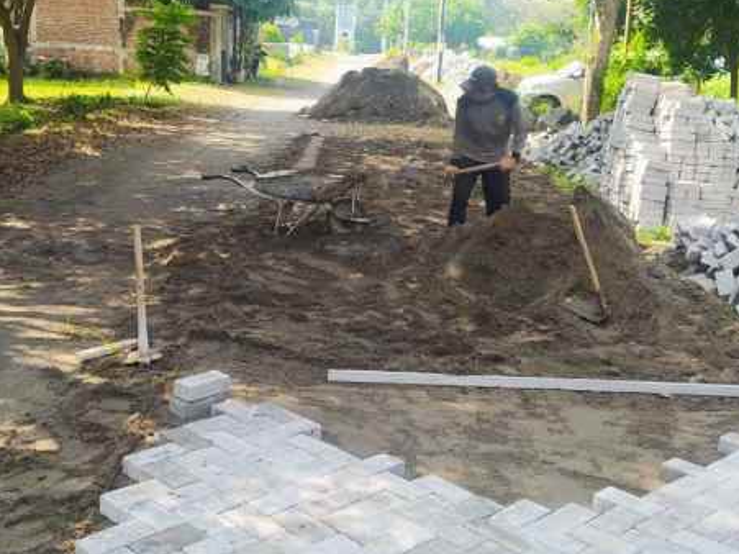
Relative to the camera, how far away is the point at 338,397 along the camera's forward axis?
5.05 m

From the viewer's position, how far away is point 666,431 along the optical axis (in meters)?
4.94

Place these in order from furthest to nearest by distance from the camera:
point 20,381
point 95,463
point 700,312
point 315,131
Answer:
point 315,131 > point 700,312 > point 20,381 > point 95,463

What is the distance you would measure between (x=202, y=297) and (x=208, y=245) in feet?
4.97

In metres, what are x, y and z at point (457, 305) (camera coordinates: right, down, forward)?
(0.65, 0.21, 6.75)

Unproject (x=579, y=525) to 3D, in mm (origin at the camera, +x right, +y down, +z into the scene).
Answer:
(831, 985, 3678)

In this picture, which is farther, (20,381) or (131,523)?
(20,381)

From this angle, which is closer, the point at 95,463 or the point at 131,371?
the point at 95,463

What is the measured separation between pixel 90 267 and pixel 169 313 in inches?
55.2

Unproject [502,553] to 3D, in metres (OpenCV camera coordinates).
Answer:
(0.48, 1.00, 3.36)

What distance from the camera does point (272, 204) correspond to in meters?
9.94

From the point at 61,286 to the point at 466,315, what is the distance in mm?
2986

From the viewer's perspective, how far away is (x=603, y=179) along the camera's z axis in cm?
1249

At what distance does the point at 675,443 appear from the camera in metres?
4.80

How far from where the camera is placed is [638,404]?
17.4ft

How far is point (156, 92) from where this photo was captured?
2280 centimetres

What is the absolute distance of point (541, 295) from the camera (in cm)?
690

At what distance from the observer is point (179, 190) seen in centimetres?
1063

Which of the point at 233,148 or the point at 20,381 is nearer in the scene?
the point at 20,381

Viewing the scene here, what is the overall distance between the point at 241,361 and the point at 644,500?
8.09 ft

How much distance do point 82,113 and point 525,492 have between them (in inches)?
554

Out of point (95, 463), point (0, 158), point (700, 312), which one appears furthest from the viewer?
point (0, 158)

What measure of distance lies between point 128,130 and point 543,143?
7.12 metres
